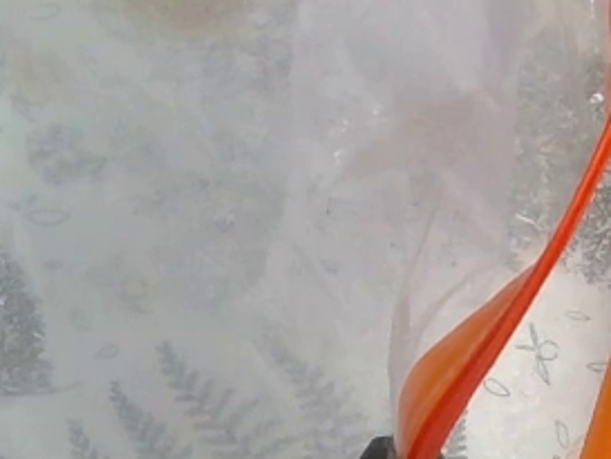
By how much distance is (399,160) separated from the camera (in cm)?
27.4

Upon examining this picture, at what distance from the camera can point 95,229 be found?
27.3 cm

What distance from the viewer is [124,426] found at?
0.28 meters

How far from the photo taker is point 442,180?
274 mm

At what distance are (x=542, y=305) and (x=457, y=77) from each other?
0.250ft

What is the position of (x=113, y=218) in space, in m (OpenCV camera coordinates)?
(-0.056, -0.003, 0.273)

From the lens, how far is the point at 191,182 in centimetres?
27.3

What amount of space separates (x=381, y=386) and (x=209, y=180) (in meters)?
0.08

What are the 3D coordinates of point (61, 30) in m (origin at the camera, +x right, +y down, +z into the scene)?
(-0.068, -0.055, 0.269)

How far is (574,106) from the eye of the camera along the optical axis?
0.899ft

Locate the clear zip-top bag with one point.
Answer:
(278, 126)

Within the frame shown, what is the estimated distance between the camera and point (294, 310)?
0.903ft

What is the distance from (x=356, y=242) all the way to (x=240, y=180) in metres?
0.04

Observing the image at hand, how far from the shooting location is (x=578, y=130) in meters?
0.27

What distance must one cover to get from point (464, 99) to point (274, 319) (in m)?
0.09
